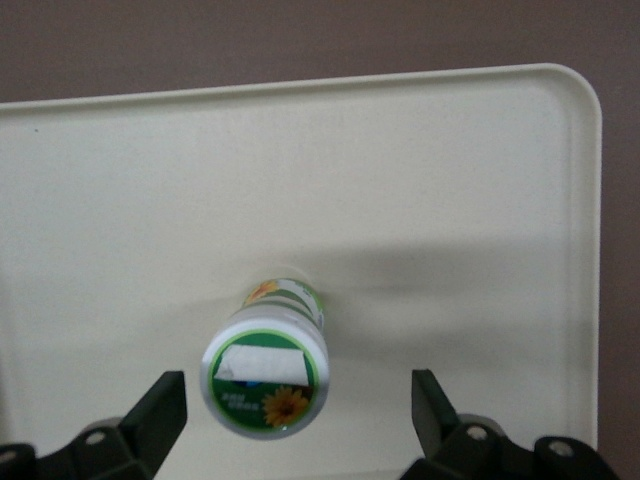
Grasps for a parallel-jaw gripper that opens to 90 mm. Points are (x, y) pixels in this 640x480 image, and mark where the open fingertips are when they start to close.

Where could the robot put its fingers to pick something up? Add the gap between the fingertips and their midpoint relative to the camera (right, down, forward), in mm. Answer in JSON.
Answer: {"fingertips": [[195, 330], [348, 371]], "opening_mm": 77, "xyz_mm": [-25, 54, 188]}

